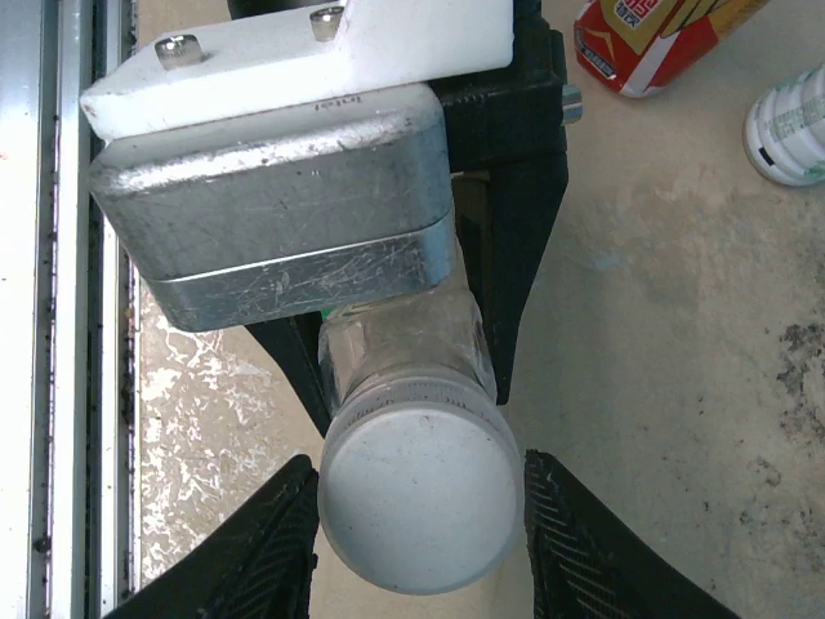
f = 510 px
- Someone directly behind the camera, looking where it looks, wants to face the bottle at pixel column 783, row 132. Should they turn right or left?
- right
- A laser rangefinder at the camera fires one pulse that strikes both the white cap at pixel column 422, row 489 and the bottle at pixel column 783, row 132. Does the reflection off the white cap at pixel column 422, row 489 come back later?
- no
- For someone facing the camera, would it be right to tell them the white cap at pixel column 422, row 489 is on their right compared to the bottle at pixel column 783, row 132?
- yes
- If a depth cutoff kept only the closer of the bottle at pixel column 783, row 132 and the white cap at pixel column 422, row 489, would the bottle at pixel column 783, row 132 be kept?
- no
